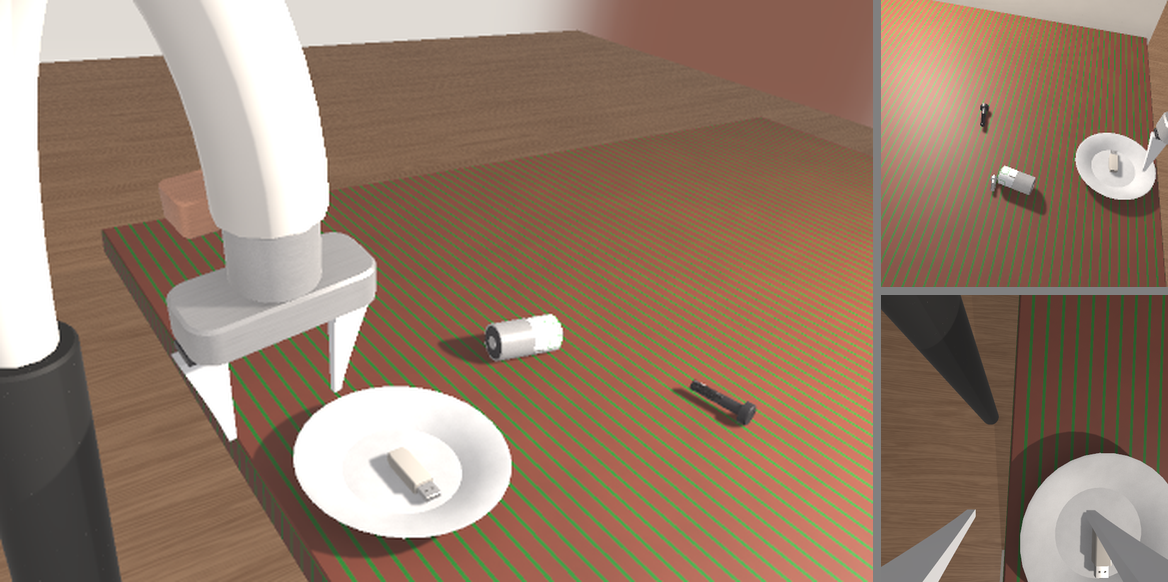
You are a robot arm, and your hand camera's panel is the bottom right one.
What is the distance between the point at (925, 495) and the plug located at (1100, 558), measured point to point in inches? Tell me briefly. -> Just about 42.0 inches.
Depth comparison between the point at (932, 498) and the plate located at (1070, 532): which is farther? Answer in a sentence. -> The point at (932, 498) is the more distant one.
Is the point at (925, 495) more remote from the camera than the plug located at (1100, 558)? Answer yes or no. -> Yes.
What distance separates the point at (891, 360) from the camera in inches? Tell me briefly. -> Maybe 42.0 inches.
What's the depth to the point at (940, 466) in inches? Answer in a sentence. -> The point at (940, 466) sits about 41.5 inches away.
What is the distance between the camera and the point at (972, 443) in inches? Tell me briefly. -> Approximately 42.3 inches.
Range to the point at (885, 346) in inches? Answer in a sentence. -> Its depth is about 42.1 inches.
